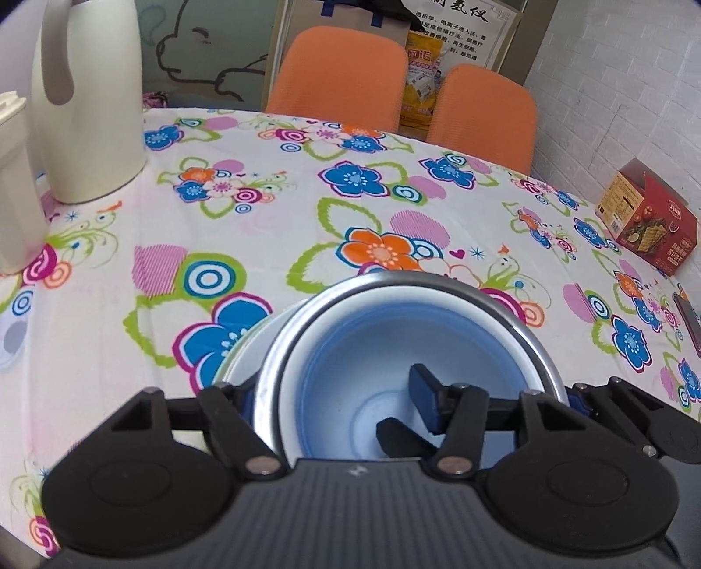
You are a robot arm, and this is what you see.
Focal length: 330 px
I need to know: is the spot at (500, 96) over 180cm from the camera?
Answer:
No
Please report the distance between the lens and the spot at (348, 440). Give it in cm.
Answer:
Roughly 13.5cm
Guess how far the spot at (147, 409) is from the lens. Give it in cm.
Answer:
Roughly 7.7cm
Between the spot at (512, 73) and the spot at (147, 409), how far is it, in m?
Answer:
Roughly 1.592m
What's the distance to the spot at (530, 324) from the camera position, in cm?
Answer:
Roughly 26.5cm
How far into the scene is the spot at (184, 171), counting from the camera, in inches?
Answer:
Roughly 11.7in
